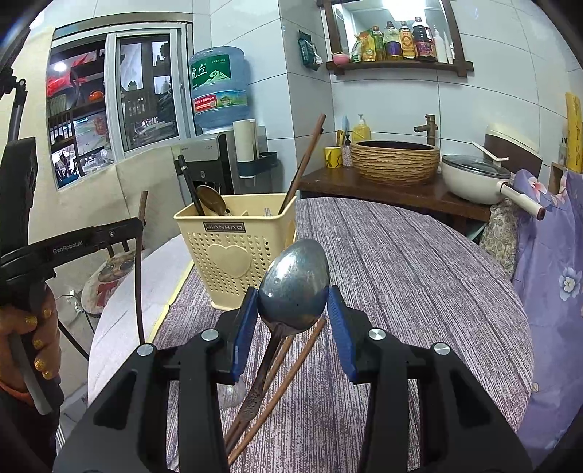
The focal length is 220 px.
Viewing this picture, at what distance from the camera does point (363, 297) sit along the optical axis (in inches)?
12.02

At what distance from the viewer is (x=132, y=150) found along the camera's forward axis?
2.562 ft

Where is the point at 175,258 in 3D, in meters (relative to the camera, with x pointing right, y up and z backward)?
(-0.260, -0.051, -0.449)

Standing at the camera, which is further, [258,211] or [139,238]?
[258,211]

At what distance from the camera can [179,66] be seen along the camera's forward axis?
2.632 ft

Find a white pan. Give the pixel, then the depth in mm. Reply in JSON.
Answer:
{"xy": [474, 178], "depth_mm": 495}

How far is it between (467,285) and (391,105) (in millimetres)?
990

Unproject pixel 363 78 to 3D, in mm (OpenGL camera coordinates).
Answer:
(369, 816, -919)

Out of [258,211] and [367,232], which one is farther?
[367,232]

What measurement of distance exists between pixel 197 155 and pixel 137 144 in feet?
1.113

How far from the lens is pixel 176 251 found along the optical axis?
47.5cm

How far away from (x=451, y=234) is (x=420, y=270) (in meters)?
0.176

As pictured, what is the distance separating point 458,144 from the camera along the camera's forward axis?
2.599ft

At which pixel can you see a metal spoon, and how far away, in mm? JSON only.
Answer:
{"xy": [295, 287], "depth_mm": 113}

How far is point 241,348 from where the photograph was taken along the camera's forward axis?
3.04 inches

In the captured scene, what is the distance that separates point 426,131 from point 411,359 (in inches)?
45.06

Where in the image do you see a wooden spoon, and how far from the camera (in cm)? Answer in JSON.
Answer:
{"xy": [211, 200], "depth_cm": 28.1}

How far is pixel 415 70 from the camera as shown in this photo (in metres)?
0.739

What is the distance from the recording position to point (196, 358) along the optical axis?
0.207 ft

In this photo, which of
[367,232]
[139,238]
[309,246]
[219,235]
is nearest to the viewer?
[309,246]

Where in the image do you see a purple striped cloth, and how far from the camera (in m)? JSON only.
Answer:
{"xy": [401, 262], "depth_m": 0.364}
